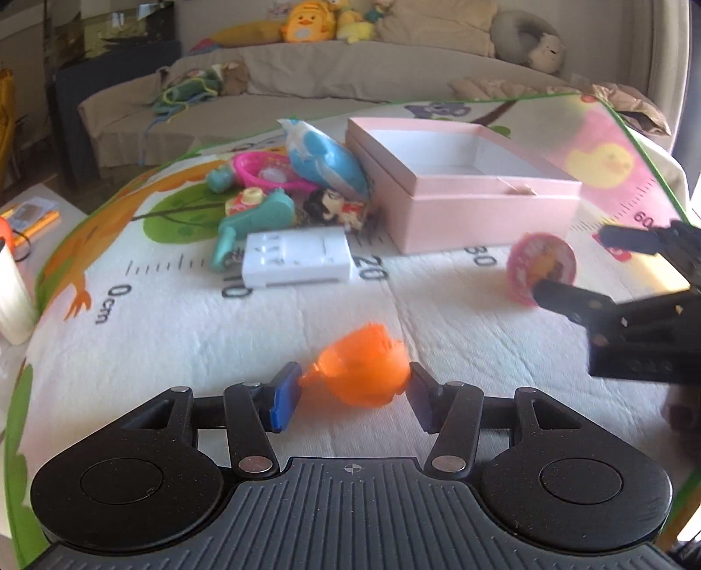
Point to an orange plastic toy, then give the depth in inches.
359,371, 5 inches
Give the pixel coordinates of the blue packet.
327,160
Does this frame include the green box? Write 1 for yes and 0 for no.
0
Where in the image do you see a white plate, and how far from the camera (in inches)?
Not found
